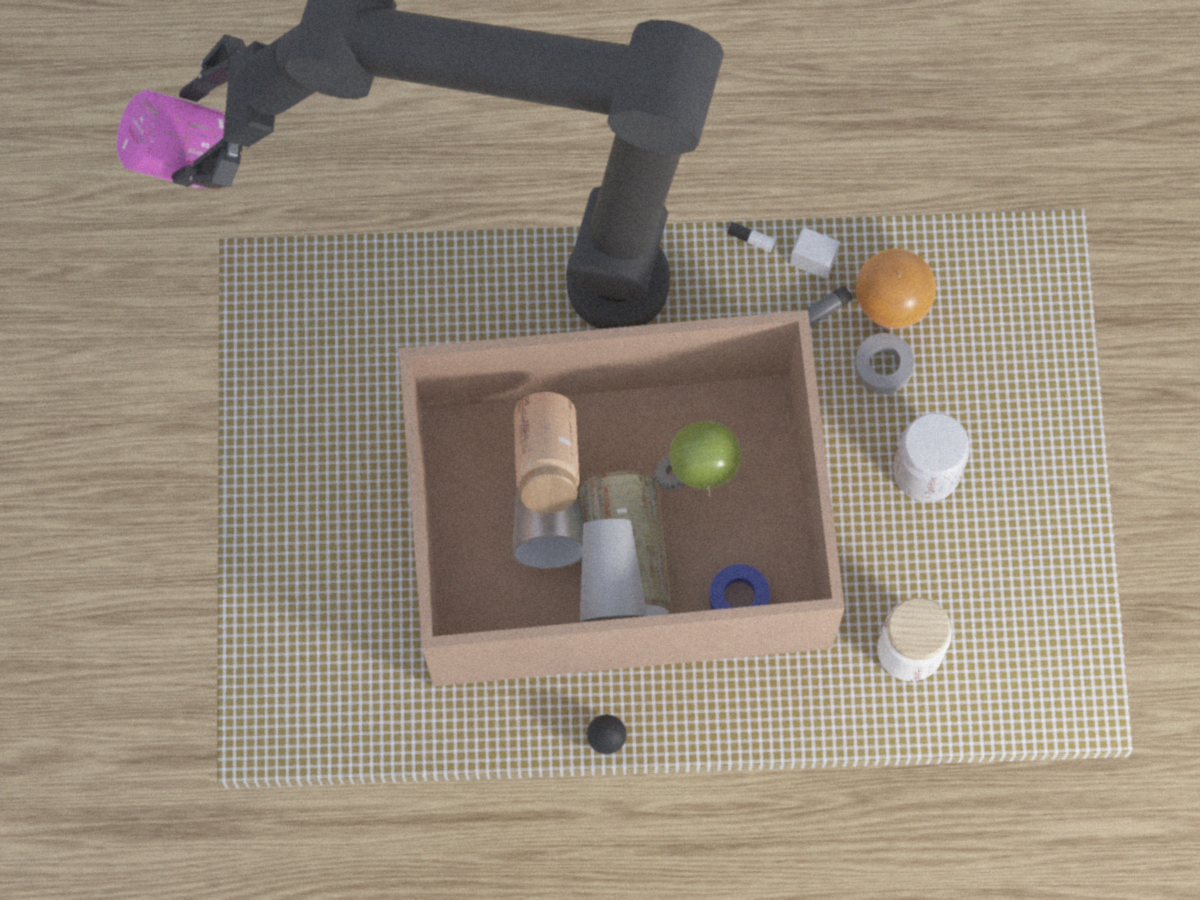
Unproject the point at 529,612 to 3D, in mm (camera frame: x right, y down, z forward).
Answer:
(-71, 163, 2942)

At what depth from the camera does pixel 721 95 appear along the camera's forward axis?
4.055 meters

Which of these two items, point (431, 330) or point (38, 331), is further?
point (38, 331)

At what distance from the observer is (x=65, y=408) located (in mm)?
3930

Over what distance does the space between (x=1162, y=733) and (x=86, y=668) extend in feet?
4.597

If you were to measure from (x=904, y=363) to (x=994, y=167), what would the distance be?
109.0cm

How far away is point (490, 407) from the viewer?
9.858 feet

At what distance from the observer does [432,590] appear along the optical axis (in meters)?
2.863

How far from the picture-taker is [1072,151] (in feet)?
13.212

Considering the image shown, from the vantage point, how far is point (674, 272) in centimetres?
304.9

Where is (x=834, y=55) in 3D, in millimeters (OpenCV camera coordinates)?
(326, -548, 4071)

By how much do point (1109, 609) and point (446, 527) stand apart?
2.206 ft

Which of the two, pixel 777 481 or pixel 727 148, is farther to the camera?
pixel 727 148

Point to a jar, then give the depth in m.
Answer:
(914,639), 2.834 m

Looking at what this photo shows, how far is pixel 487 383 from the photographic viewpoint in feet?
9.664

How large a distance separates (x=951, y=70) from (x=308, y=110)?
2.928 feet

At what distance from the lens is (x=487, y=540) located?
9.724 ft

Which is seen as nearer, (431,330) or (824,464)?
(824,464)
